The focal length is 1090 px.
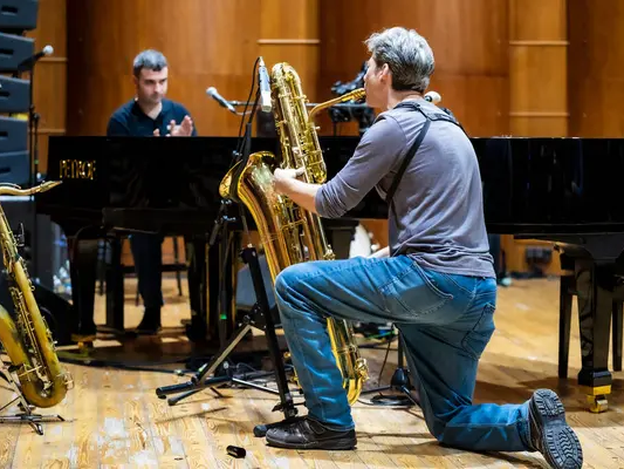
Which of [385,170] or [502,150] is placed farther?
[502,150]

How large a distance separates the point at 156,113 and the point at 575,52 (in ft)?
13.9

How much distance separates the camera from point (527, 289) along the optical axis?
27.0ft

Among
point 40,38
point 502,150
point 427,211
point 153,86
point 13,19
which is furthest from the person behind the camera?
point 40,38

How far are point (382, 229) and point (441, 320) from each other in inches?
197

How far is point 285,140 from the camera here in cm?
406

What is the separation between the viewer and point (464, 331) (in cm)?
379

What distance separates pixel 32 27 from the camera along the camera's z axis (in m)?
7.41

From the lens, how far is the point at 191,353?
18.8 feet

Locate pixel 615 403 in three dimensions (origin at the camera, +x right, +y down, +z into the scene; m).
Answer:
(1.30, 0.73, 4.68)

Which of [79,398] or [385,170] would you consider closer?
[385,170]

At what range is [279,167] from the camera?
441 centimetres

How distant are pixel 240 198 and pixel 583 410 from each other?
171 cm

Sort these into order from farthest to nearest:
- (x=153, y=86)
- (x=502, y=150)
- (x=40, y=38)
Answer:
1. (x=40, y=38)
2. (x=153, y=86)
3. (x=502, y=150)

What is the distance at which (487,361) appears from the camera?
5.61 meters

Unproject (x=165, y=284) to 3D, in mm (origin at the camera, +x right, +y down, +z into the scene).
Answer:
(-1128, 383, 8363)

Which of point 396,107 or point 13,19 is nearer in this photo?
point 396,107

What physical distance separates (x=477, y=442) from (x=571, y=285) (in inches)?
55.1

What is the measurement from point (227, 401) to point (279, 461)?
0.94 meters

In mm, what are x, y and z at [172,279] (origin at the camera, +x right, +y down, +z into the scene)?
(-1103, 357, 8590)

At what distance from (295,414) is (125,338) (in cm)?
229

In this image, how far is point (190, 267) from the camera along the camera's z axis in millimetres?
5931

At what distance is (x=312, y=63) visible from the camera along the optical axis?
29.3 feet
